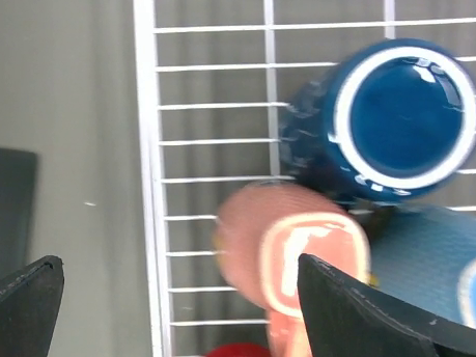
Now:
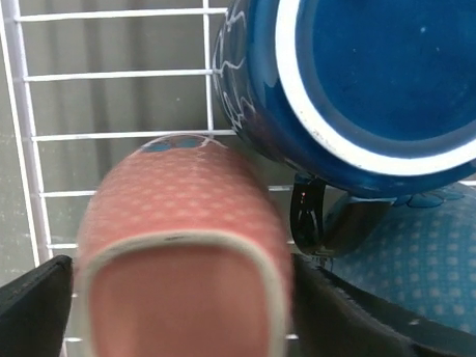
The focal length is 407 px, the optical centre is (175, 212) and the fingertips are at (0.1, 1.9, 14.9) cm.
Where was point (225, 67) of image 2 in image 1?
[301, 135]
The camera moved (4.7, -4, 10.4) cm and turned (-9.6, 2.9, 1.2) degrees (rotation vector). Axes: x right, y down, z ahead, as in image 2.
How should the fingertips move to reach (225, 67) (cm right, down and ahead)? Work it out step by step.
Same point in image 1: (301, 135)
Lens distortion: small
Corrected for the turn = (301, 135) rotated by (9.6, -2.9, -1.2) degrees = (282, 60)
Shift in x = 282 - 225 = 57 px
Pixels from centre = 282 - 175 = 107 px
Depth = (focal length * move right - pixels from centre * move ahead) / shift = (407 * 4.7 - 107 * 10.4) / 57 = (1912.9 - 1112.8) / 57 = 800.1 / 57 = 14.0 cm
Right of the camera = (x - centre x) * depth / focal length = (225 - 175) * 14.0 / 407 = 1.7 cm
Down from the camera = (y - centre y) * depth / focal length = (67 - 212) * 14.0 / 407 = -5.0 cm
From the fingertips = (right, down, depth) - fingertips = (1.7, -5.0, 14.0) - (0.1, 1.9, 14.9) = (1.6, -6.9, -0.9) cm
Between the fingers? no
